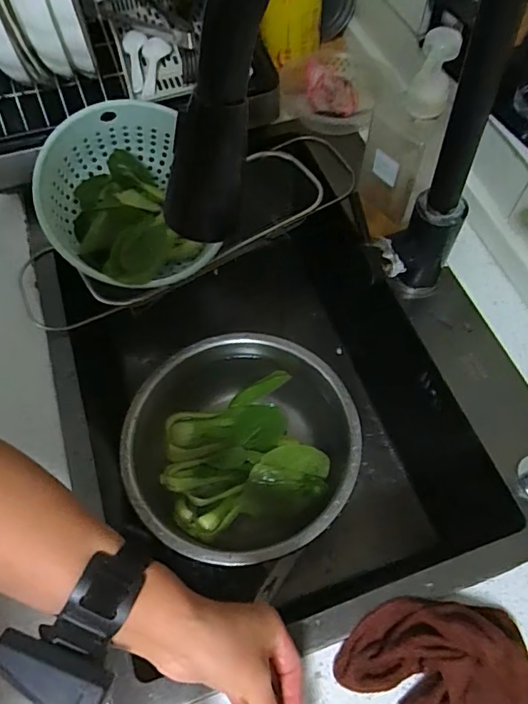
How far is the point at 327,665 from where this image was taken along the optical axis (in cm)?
39.2

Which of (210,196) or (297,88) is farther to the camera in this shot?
(297,88)

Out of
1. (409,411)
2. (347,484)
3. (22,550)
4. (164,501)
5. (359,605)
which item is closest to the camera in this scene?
(22,550)

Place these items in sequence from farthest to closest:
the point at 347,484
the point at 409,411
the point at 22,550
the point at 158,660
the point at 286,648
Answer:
the point at 409,411 > the point at 347,484 > the point at 286,648 > the point at 158,660 > the point at 22,550

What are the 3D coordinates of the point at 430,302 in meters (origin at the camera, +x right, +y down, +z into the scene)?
(0.188, -0.056, 0.559)

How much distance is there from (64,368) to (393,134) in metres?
0.405

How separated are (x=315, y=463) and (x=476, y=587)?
0.219 meters

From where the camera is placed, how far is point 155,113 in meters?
0.573

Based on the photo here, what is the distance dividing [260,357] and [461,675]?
1.296 ft

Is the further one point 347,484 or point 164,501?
point 164,501

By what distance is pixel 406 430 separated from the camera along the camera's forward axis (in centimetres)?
67.8

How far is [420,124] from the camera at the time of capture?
464 mm

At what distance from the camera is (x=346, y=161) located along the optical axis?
0.696 m

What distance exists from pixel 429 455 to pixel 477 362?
0.609 ft

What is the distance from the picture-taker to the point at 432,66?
0.409m

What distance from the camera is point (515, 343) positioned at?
1.745ft

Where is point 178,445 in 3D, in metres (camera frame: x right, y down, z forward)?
(-0.105, 0.115, 0.606)

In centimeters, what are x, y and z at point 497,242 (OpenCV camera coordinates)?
(26.8, -12.6, 56.9)

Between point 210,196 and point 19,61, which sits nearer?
point 210,196

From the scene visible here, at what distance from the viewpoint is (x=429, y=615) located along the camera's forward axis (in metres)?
0.391

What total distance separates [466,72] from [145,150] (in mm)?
396

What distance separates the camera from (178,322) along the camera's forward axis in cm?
81.2

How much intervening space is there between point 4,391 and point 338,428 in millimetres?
383
